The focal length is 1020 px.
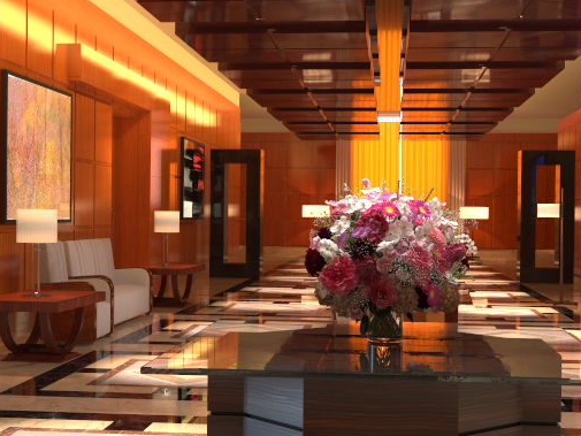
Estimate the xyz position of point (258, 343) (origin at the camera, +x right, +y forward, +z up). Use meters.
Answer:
(-0.13, 3.99, -0.49)

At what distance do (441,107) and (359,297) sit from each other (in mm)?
16393

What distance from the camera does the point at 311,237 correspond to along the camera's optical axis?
31207 mm

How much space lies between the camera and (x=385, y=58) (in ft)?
62.2

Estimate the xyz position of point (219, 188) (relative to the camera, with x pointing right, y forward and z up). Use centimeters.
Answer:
(-138, 1974, 58)

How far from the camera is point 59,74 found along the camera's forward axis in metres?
11.2

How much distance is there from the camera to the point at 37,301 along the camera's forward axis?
26.5ft

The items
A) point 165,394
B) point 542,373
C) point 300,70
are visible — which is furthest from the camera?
point 300,70

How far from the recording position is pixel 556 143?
30.4 m

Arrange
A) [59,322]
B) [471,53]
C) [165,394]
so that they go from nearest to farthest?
[165,394] < [59,322] < [471,53]

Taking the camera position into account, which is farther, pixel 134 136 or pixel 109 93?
pixel 134 136

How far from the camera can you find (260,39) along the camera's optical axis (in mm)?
11892

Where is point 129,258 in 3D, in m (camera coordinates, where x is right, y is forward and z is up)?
(-2.37, 14.94, -0.59)

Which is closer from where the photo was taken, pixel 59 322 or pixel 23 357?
pixel 23 357

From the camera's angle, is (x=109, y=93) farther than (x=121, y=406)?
Yes

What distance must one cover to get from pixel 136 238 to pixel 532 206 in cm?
802

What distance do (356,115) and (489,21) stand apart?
9.80 m

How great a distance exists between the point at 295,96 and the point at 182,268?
17.8 feet

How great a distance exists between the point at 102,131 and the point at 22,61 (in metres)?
2.91

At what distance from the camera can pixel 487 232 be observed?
30653mm

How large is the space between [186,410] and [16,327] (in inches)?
167

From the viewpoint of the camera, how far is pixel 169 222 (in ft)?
43.9

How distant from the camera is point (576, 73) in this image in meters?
20.8
